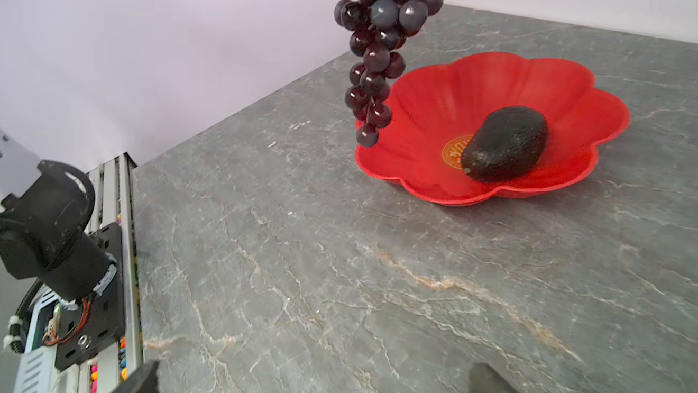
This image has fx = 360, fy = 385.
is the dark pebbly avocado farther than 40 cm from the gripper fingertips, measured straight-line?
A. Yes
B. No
B
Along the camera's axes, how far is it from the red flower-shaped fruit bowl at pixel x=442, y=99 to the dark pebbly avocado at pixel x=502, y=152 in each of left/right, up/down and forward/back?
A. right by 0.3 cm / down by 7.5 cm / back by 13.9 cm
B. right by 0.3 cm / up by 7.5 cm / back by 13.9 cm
A
